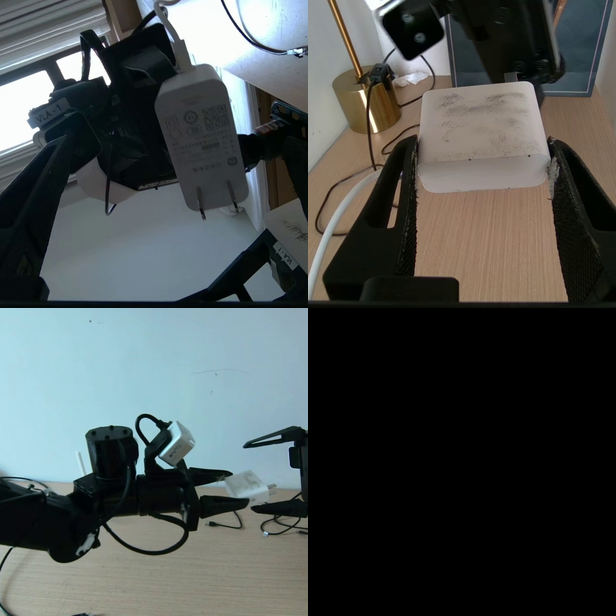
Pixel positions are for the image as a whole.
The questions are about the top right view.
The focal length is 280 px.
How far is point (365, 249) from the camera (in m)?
0.079
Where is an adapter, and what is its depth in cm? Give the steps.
Location: (482, 140)
Edges: (419, 141), (544, 133)
Size in pixels = √((544 - 419)² + (141 - 133)²) = 125 px
Physical size ≈ 5.6 cm
Depth = focal length · physical size / size in pixels = 280 · 5.6 / 125 = 12.5 cm
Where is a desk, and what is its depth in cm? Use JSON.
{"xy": [484, 239], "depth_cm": 39.1}
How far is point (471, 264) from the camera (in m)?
0.366
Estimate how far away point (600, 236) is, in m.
0.083
